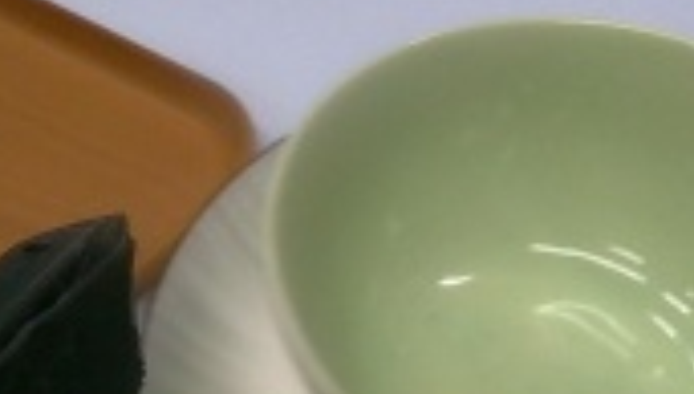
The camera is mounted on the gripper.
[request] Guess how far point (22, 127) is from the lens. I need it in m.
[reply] Somewhere near 0.267 m.
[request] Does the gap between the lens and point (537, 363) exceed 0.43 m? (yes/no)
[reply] No.
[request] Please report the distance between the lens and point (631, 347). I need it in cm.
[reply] 20.1 cm or so.
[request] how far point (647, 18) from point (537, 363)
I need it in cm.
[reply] ~16.9 cm
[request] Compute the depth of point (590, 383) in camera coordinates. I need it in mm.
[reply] It's 197 mm away.
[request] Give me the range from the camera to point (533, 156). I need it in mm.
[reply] I'd estimate 198 mm.
